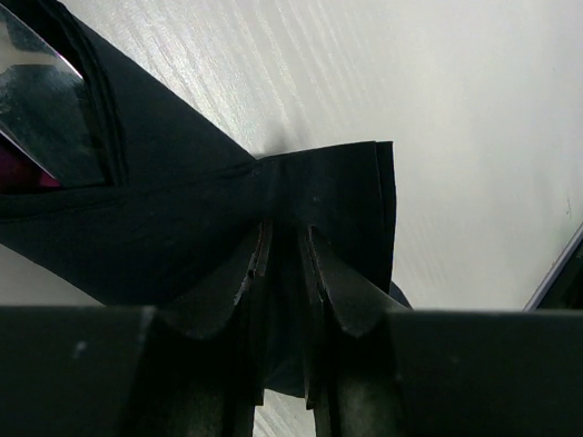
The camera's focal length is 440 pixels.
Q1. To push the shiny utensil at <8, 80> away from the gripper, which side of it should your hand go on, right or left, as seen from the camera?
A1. right

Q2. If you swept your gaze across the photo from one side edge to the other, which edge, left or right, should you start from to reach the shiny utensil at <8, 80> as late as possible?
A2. right

